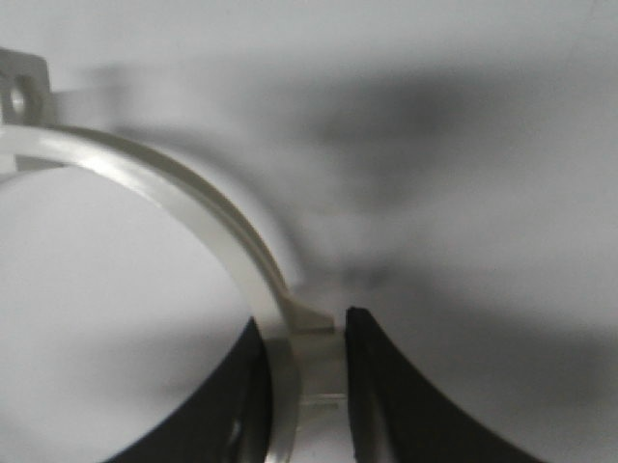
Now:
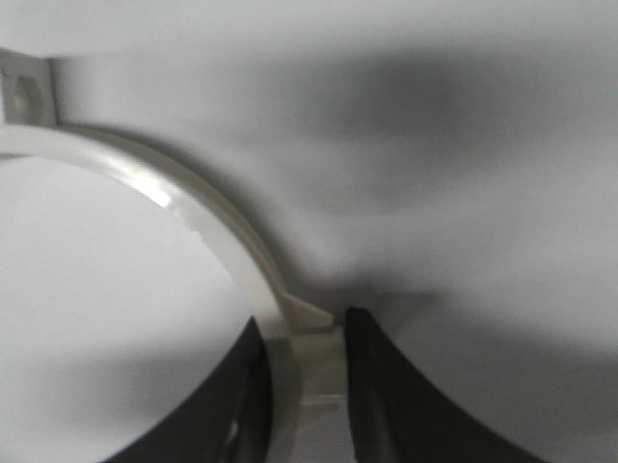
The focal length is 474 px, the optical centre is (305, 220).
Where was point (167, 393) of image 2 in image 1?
[175, 376]
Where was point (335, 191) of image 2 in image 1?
[327, 193]
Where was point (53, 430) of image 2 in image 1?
[71, 409]
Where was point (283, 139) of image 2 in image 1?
[281, 147]
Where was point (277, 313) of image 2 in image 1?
moved
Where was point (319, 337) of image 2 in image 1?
moved
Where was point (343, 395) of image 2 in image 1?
on the gripper
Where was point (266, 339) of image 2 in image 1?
on the gripper
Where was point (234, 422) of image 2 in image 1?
on the gripper
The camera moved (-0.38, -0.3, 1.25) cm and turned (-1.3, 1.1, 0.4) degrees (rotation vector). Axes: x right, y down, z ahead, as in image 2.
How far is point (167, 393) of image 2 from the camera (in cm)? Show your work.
Match in image 1: (175, 376)
Lens distortion: small
Without the rotation = (175, 376) rotated by (1.3, -1.1, -0.4) degrees = (167, 366)
Shift in y = 366 − 393 = -27 px
Pixels from centre = 366 − 220 = 146 px
Depth = (focal length × move down − pixels from centre × move ahead) ÷ shift = (474 × (-0.3) − 146 × 1.25) ÷ (-27) = (-142.2 − 182.5) ÷ (-27) = -324.7 ÷ (-27) = 12.0 cm
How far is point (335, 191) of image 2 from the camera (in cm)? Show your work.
Match in image 1: (327, 193)
Lens distortion: small
Without the rotation = (327, 193) rotated by (1.3, -1.1, -0.4) degrees = (318, 182)
Shift in x = 318 − 335 = -17 px
Pixels from centre = 318 − 305 = 13 px
Depth = (focal length × move right − pixels from centre × move ahead) ÷ shift = (474 × (-0.38) − 13 × 1.25) ÷ (-17) = (-180.12 − 16.25) ÷ (-17) = -196.37 ÷ (-17) = 11.6 cm
